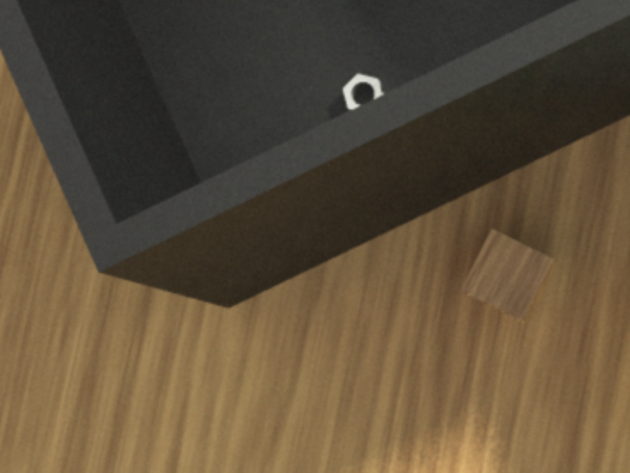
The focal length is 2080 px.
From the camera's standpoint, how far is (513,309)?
0.881 meters

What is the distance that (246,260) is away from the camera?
82.7cm

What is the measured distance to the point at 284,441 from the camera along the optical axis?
0.922 metres

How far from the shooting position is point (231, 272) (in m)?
0.839

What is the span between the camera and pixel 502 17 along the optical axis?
92.0 cm

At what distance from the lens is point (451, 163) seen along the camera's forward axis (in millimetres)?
821

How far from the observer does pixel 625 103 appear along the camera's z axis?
34.31 inches
